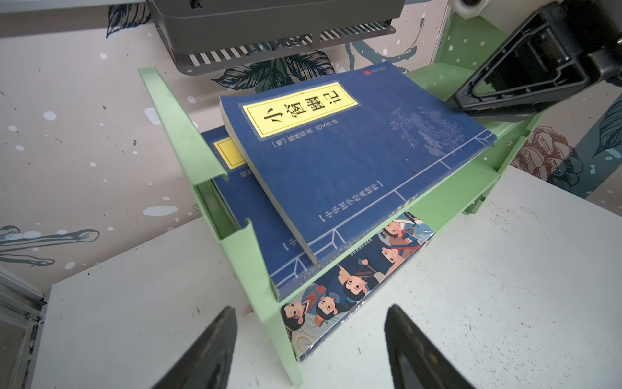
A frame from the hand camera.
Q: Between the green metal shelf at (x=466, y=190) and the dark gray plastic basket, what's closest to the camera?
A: Between the dark gray plastic basket and the green metal shelf at (x=466, y=190), the nearer to the camera turns out to be the dark gray plastic basket.
